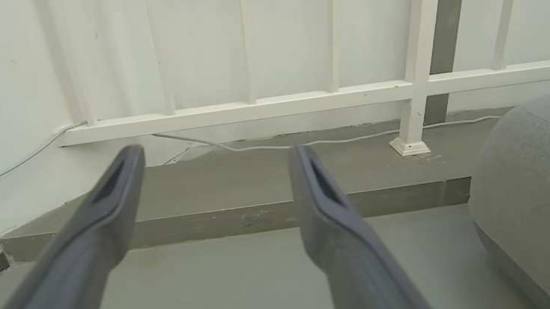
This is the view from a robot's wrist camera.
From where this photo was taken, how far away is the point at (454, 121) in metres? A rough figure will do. ~1.14m
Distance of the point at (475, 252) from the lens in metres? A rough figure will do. ~0.77m
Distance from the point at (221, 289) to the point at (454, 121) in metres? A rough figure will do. ~0.83m
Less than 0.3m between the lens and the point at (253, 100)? Nope
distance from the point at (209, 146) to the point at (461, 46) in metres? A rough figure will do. ~0.77m
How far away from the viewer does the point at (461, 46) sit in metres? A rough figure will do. ~1.11m
